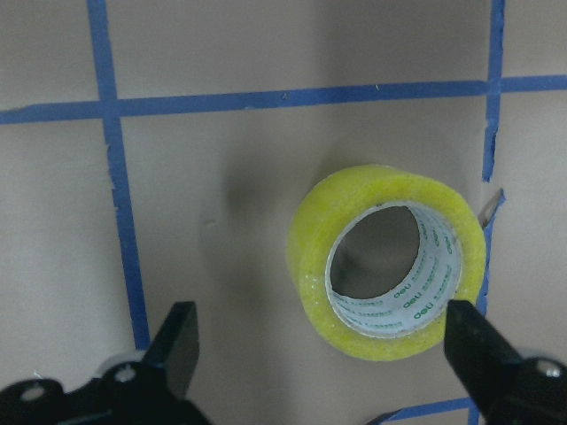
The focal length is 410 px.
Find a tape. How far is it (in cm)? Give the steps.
Location: (394, 325)
Opposite edges: (288, 238), (478, 292)
Size in the image = sqrt((478 - 288)^2 + (292 - 238)^2) = 198 px
Real size: about 11.8 cm
Depth = focal length * real size / size in the image = 410 * 11.8 / 198 = 24.4 cm
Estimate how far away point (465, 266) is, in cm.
24.1
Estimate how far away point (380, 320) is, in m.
0.26
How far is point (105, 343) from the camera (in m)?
0.26
